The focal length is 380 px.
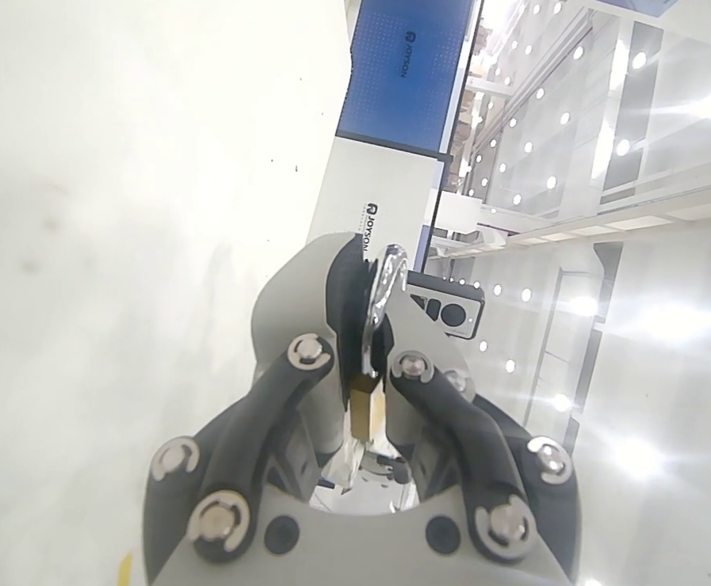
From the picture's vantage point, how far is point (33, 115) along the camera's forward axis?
12.2cm

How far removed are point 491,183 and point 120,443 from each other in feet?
28.552

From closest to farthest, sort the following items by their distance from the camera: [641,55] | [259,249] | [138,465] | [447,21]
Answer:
1. [138,465]
2. [259,249]
3. [447,21]
4. [641,55]

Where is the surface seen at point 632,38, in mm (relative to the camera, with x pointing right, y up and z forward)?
(4035, 3698, 4949)

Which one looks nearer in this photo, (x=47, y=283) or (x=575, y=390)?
(x=47, y=283)

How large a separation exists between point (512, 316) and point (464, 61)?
5370 millimetres

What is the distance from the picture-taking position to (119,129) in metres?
0.164

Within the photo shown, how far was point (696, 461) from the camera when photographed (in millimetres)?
3871

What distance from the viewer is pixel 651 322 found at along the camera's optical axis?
464.8cm

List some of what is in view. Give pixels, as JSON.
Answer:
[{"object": "silver shackle", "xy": [386, 280]}]

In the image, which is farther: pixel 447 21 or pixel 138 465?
pixel 447 21

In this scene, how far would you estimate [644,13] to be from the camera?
283.8 cm

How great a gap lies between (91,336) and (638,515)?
613.4 cm

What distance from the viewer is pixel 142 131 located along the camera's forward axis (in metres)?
0.180

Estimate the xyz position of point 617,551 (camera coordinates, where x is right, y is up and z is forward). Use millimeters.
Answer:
(3292, -3267, 4553)

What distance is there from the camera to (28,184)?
0.423 ft

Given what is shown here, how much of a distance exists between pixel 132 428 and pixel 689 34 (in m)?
4.667

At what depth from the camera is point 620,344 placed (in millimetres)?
5045
